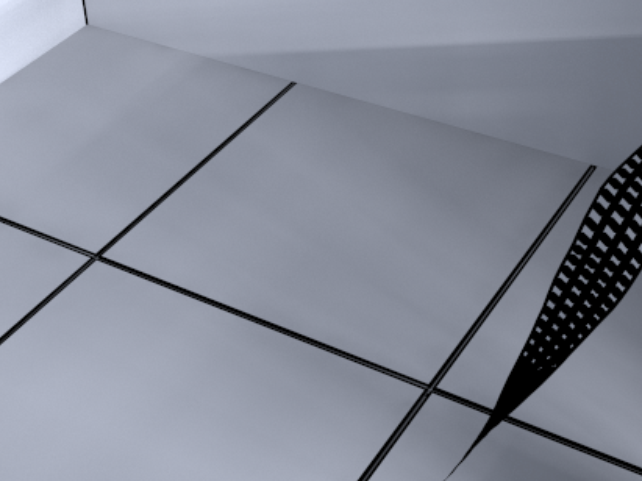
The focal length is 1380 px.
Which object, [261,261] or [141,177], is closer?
[261,261]

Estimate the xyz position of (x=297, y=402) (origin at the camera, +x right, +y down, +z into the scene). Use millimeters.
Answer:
(-33, 217, 1982)

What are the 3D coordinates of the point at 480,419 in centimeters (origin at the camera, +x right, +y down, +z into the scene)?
(21, 23, 194)

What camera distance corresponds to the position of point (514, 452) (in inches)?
74.5

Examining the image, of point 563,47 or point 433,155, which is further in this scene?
point 433,155

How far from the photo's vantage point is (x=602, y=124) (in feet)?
7.61

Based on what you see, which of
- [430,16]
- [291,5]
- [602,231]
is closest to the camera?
[602,231]

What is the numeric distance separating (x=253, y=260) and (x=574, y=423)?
57 centimetres

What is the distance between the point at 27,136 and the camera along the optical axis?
2.55 m

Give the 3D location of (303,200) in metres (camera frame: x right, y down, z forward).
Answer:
(-0.03, -0.07, 2.34)

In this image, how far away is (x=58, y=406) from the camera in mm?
1999

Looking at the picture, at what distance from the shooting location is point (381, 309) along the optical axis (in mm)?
2121

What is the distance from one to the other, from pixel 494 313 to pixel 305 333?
0.92 feet

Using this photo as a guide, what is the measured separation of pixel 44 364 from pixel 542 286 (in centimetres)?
75

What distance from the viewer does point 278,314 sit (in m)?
2.13

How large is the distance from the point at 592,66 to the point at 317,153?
505mm

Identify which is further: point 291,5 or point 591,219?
point 291,5

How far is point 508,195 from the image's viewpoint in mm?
2324

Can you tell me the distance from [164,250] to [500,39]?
2.17ft

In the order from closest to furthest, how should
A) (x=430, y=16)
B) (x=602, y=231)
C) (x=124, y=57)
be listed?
(x=602, y=231) < (x=430, y=16) < (x=124, y=57)

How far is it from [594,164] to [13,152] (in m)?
1.03

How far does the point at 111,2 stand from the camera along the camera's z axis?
280cm

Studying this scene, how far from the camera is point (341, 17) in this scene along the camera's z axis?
249 centimetres
